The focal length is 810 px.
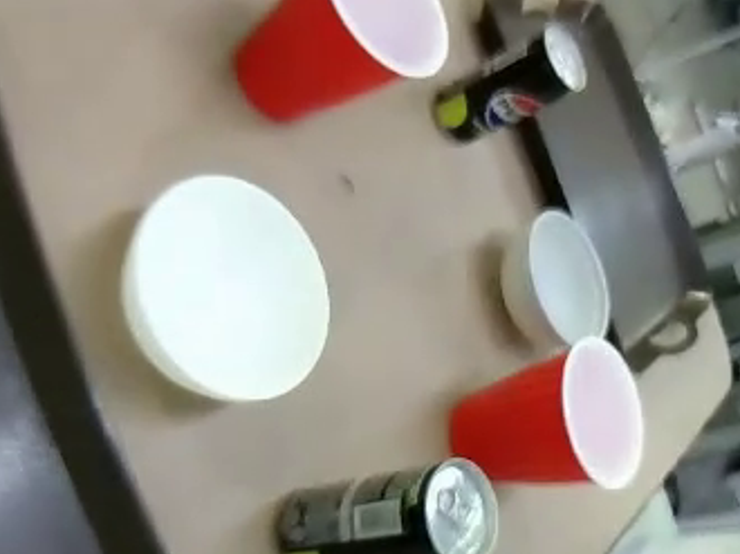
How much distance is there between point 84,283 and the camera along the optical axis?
1.320ft

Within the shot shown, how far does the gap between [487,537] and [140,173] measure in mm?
275

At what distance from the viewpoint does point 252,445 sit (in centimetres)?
46.3

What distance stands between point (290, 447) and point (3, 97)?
26.0cm

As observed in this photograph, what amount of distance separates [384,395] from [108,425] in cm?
23.6

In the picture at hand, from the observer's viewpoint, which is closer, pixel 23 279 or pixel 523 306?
pixel 23 279

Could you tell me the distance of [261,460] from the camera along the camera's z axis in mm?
463

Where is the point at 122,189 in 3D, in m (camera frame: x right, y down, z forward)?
(-0.138, -0.049, 0.438)

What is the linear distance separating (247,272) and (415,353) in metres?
0.19

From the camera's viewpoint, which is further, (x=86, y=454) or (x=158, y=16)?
(x=158, y=16)

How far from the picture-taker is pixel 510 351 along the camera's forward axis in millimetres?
678

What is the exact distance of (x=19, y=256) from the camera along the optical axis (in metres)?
0.36

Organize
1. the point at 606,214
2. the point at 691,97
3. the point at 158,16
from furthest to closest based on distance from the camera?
1. the point at 691,97
2. the point at 606,214
3. the point at 158,16

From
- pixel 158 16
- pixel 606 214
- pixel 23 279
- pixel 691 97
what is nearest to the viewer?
pixel 23 279

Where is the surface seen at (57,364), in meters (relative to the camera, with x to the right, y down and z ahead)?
(-0.146, 0.039, 0.358)

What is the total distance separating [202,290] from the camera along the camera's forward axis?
412 mm

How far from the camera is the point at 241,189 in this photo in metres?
0.43

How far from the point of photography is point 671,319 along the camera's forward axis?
0.86 meters

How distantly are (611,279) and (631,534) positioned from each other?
0.43 metres

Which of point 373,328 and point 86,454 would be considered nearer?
point 86,454

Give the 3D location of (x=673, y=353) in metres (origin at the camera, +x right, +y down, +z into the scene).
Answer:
(0.331, 0.081, 0.843)

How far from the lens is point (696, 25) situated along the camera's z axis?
143.69 inches

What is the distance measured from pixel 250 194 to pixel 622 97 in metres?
0.63
